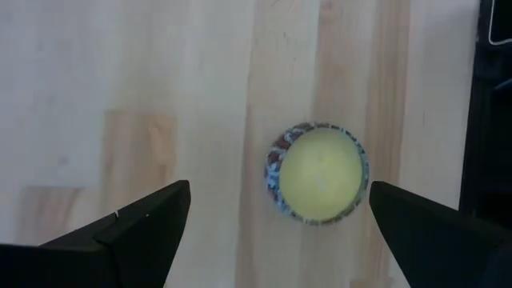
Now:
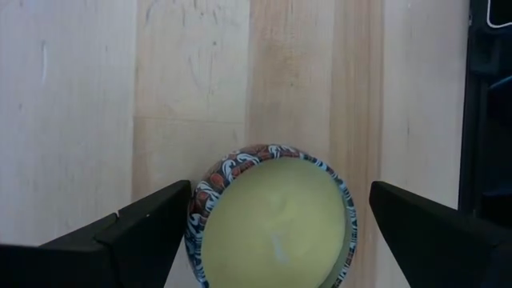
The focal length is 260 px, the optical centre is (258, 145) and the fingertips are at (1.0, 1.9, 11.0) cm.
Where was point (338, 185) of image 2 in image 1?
[360, 151]
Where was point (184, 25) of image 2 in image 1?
[277, 47]
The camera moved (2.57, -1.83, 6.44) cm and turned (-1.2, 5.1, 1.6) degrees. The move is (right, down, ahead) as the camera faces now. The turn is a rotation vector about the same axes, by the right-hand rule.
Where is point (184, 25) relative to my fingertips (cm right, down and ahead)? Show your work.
Same point in image 1: (277, 47)
Lens distortion: small
With the camera's turn undone = (277, 47) rotated by (1.2, -5.1, -1.6) degrees = (251, 41)
Parallax in x = 251 - 184 = 67 px
Pixels from centre = 251 - 258 = -7 px
Depth = (focal length · move right - pixels from centre · move ahead) / parallax = (260 · 2.57 - (-7) · 6.44) / 67 = (668.2 - (-45.08)) / 67 = 713.28 / 67 = 10.6 cm
Right of the camera = (x - centre x) · depth / focal length = (184 - 258) · 10.6 / 260 = -3.0 cm
Down from the camera = (y - centre y) · depth / focal length = (25 - 145) · 10.6 / 260 = -4.9 cm
From the fingertips = (right, down, depth) - fingertips = (-3.0, -4.9, 10.6) - (1.0, 1.9, 11.0) = (-4.0, -6.8, -0.4) cm
If I closed now, would that point be between the fingertips? no
